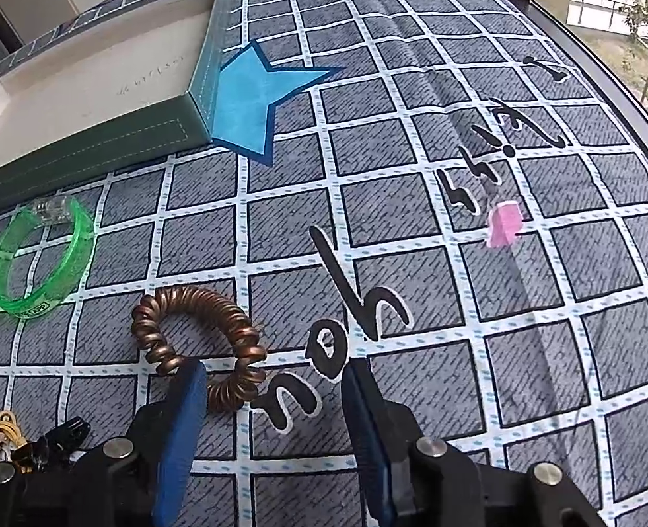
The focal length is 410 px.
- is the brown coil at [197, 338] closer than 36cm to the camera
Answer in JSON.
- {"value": true}
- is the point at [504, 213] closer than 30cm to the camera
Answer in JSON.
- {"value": true}
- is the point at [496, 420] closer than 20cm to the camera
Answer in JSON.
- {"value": true}
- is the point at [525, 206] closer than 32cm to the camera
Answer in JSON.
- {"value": true}
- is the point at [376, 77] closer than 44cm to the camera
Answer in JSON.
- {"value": true}
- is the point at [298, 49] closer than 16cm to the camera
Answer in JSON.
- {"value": false}
